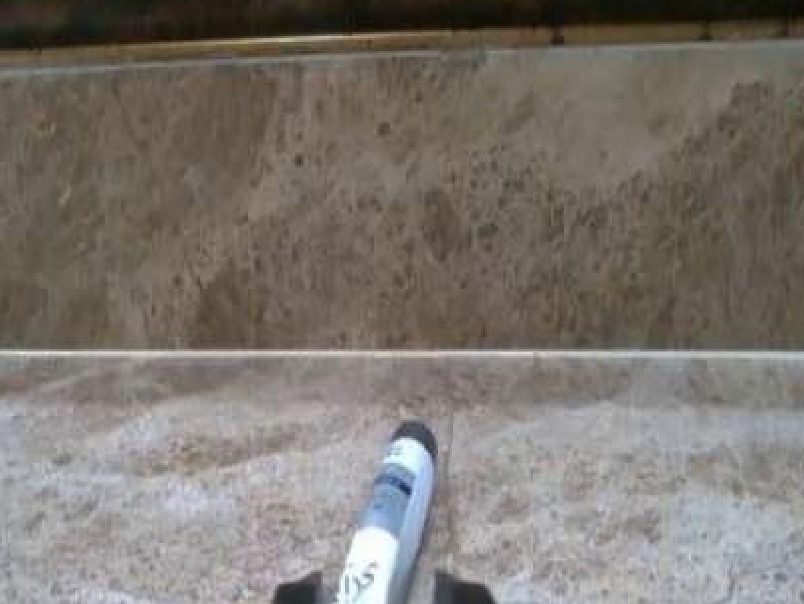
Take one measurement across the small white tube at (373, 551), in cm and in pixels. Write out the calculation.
Actual span ~ 2.3 cm
Endpoints: (350, 542), (413, 567)
Span in the image = sqrt((413 - 350)**2 + (567 - 542)**2) = 68 px
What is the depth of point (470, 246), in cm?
35.0
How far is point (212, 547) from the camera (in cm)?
25.1
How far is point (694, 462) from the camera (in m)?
0.285
